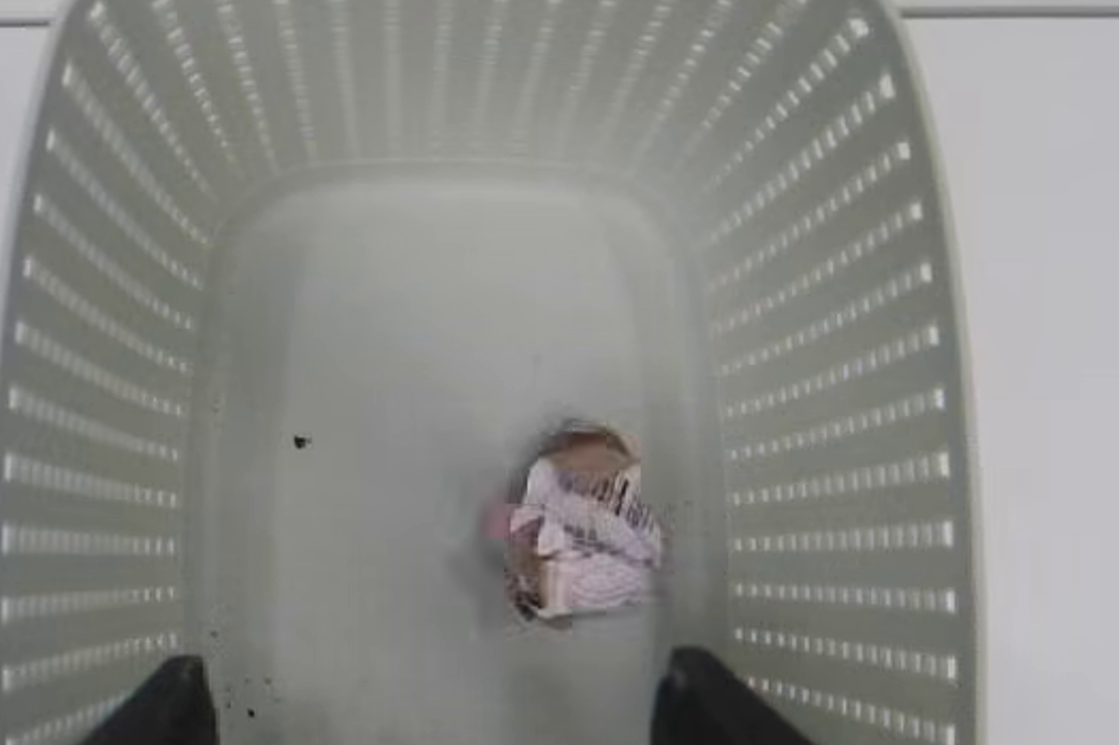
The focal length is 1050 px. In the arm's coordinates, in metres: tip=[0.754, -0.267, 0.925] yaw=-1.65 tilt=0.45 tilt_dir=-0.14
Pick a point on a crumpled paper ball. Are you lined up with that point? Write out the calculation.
Crumpled paper ball: at (584, 528)
Where the gripper would land: (402, 582)
Error right in the image ≈ 0.041 m
Error up in the image ≈ 0.014 m
Image right, in the arm's axes = (cos(yaw), sin(yaw)) = (cos(-1.65), sin(-1.65)) = (-0.079, -0.997)
Image up, in the arm's axes = (-sin(yaw), cos(yaw)) = (0.997, -0.079)
Move = error right * image right + error up * image up = 0.041 * (-0.079, -0.997) + 0.014 * (0.997, -0.079) = (0.011, -0.042) m
Goal = tip + move = (0.754, -0.267) + (0.011, -0.042) = (0.765, -0.309) m
Distance to move = sqrt(0.011^2 + (-0.042)^2) = 0.043 m
Lined up (within 0.02 m)? 0.043 >= 0.02, so no
